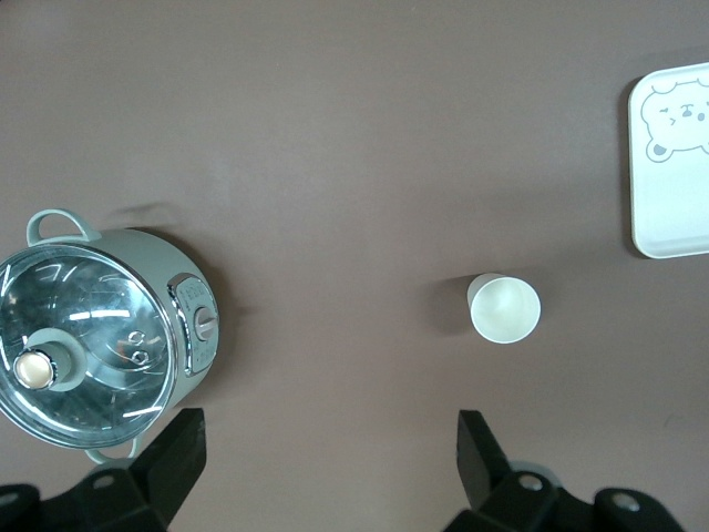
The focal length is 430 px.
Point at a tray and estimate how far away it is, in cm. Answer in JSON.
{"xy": [668, 105], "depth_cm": 50.3}
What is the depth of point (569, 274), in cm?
55.1
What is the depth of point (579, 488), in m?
0.602
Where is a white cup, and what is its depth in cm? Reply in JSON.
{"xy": [503, 304], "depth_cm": 48.6}
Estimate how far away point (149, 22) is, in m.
0.534
